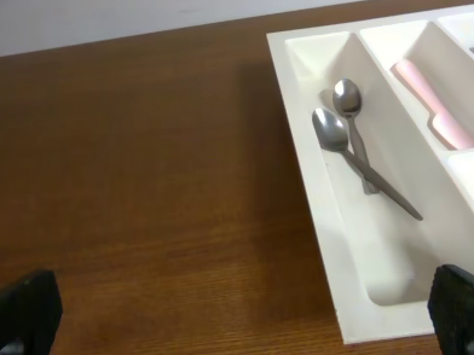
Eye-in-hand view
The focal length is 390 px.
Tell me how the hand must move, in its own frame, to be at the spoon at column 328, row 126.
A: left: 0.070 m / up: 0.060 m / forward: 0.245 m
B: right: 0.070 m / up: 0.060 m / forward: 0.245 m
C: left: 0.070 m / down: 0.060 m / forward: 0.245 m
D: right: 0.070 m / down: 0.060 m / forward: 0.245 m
D: right: 0.070 m / down: 0.060 m / forward: 0.245 m
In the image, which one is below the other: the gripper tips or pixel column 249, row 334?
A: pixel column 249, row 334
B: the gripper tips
A: pixel column 249, row 334
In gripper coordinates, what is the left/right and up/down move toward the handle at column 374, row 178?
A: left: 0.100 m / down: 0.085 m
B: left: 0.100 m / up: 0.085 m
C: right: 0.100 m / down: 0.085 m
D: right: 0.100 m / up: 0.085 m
C: right: 0.100 m / down: 0.085 m
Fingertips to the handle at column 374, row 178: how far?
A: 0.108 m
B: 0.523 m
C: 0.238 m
C: 0.238 m
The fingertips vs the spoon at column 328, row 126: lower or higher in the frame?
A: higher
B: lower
B: lower
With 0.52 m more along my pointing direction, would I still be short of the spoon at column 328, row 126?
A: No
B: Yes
A: No
